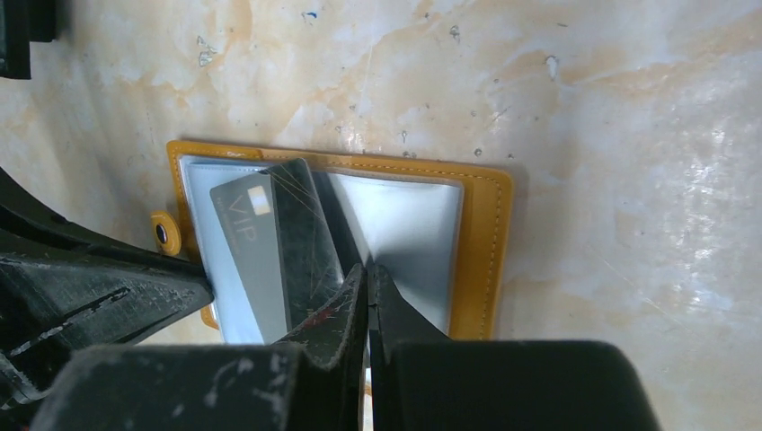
**Question:** Is the dark card @ (261,242) still farther away than 1 inch along the line the tool tip is pointing?
**Answer:** no

**Question:** Looking at this photo, what's the depth of the open card holder @ (485,242)? Give it in inches. Leave out the unit.
**Answer:** 5.1

**Question:** Where does the open card holder @ (485,242) sit, left or right, with respect to the gripper?
**Answer:** right

